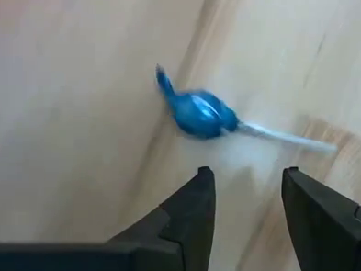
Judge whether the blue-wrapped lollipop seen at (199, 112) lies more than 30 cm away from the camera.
No.
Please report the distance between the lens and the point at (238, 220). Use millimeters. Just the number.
132
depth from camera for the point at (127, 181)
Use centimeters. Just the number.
13.2
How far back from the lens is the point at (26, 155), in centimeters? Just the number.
13.1
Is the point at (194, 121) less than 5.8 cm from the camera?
No.
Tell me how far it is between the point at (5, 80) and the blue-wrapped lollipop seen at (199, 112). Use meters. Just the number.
0.082
